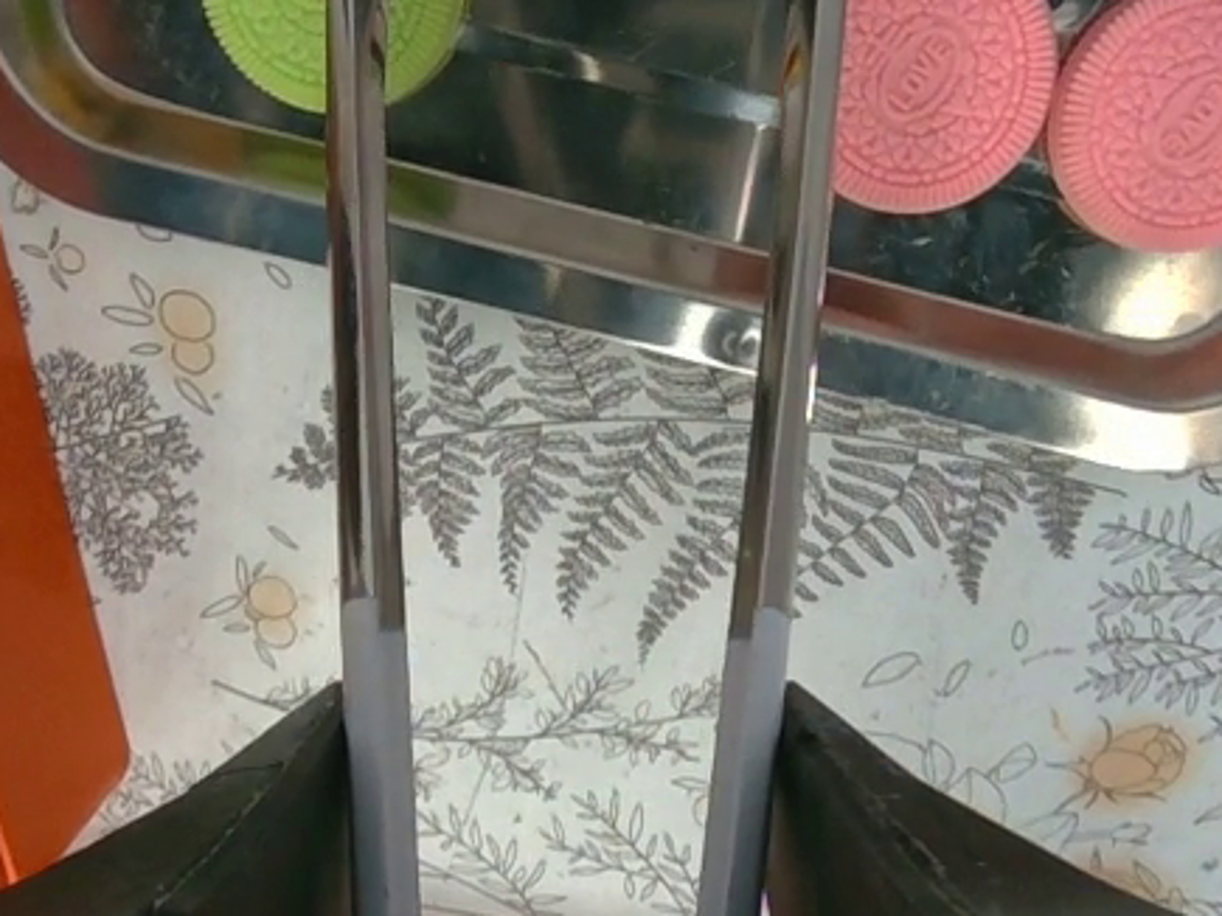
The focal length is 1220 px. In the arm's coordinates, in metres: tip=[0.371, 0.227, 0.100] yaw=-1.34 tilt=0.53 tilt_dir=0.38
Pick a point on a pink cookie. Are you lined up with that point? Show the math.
Pink cookie: pixel (1192, 119)
Going straight down, the gripper lands at: (612, 472)
Error right in the image ≈ 0.097 m
Error up in the image ≈ 0.066 m
Image right, in the arm's axes = (cos(yaw), sin(yaw)) = (cos(-1.34), sin(-1.34)) = (0.229, -0.973)
Image up, in the arm's axes = (-sin(yaw), cos(yaw)) = (0.973, 0.229)
Move = error right * image right + error up * image up = 0.097 * (0.229, -0.973) + 0.066 * (0.973, 0.229) = (0.086, -0.079) m
Target = tip + move = (0.371, 0.227) + (0.086, -0.079) = (0.457, 0.148) m
Length of the move = sqrt(0.086^2 + (-0.079)^2) = 0.117 m
Lined up (within 0.02 m)? 0.117 >= 0.02, so no
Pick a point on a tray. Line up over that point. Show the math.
Tray: pixel (580, 195)
Going straight down, the gripper lands at: (612, 472)
Error right in the image ≈ -0.006 m
Error up in the image ≈ 0.053 m
Image right, in the arm's axes = (cos(yaw), sin(yaw)) = (cos(-1.34), sin(-1.34)) = (0.229, -0.973)
Image up, in the arm's axes = (-sin(yaw), cos(yaw)) = (0.973, 0.229)
Move = error right * image right + error up * image up = -0.006 * (0.229, -0.973) + 0.053 * (0.973, 0.229) = (0.050, 0.018) m
Target = tip + move = (0.371, 0.227) + (0.050, 0.018) = (0.421, 0.245) m
Length of the move = sqrt(0.050^2 + 0.018^2) = 0.053 m
Lined up already (within 0.02 m)? 0.053 >= 0.02, so no
